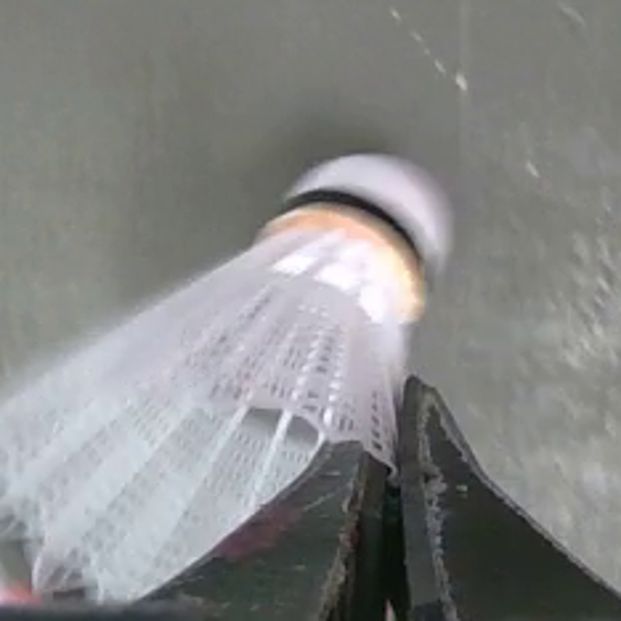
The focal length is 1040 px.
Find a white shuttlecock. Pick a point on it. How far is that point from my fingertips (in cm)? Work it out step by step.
Where the fingertips would meet: pixel (398, 410), depth ~ 14.9 cm
White shuttlecock: pixel (192, 412), depth ~ 18.6 cm
Ahead = object depth - fingertip depth = 18.6 - 14.9 = 3.7 cm
Right of the fingertips ~ -3.8 cm
Down from the fingertips ~ 0.6 cm
Straight-line distance = sqrt(ahead**2 + right**2 + down**2) = sqrt(3.7**2 + (-3.8)**2 + 0.6**2) = 5.3 cm
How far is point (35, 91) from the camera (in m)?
0.182
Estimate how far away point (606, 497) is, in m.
0.207
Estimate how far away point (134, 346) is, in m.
0.190
